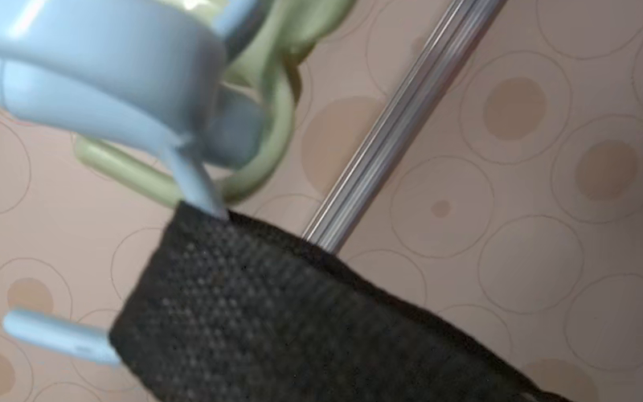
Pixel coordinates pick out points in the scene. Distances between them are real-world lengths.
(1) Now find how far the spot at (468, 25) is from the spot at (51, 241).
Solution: 47.3 centimetres
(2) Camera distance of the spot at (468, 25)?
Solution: 55.6 centimetres
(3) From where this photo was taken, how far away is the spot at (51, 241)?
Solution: 56.0 centimetres
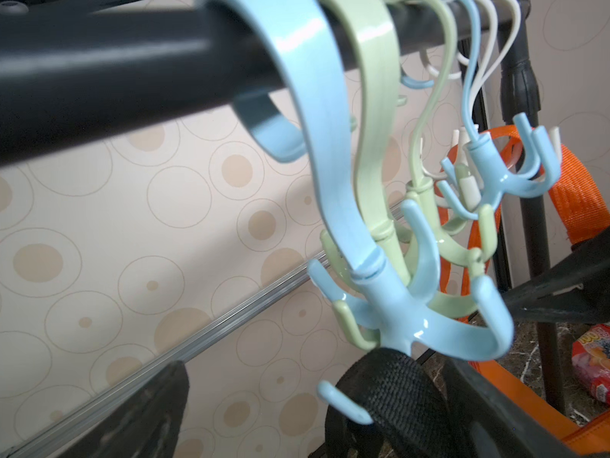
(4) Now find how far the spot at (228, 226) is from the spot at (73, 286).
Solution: 25.4 centimetres
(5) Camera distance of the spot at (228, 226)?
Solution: 50.3 centimetres
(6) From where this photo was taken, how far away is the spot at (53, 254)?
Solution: 41.1 centimetres
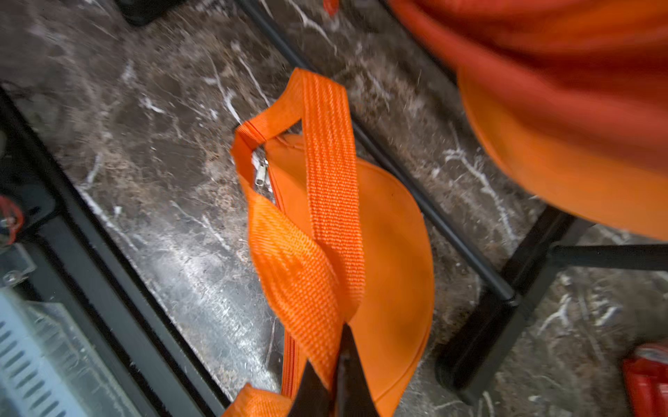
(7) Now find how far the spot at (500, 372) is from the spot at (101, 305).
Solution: 45.0 centimetres
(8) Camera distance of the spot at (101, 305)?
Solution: 23.5 centimetres
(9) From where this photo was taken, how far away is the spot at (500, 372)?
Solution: 28.2 centimetres
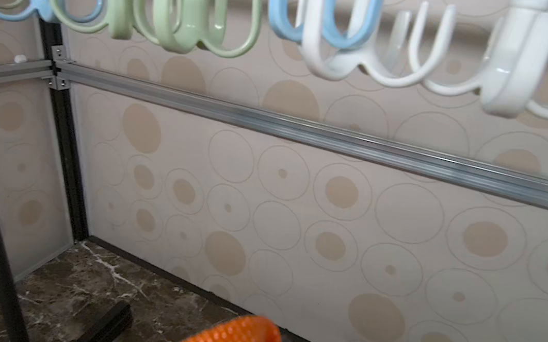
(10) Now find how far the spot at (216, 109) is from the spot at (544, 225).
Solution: 52.5 centimetres
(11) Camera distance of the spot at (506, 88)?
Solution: 13.8 centimetres
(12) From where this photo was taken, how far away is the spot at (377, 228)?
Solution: 60.5 centimetres
